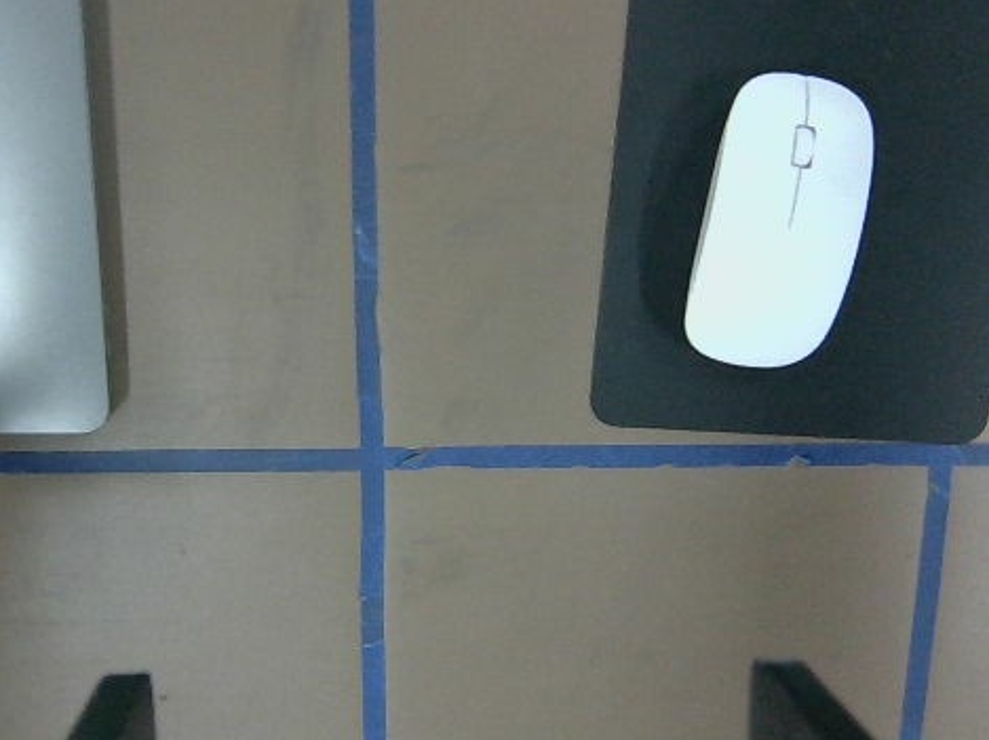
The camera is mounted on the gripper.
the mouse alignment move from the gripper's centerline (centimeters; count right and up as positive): 14.0, 8.2
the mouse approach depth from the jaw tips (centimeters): 21.2
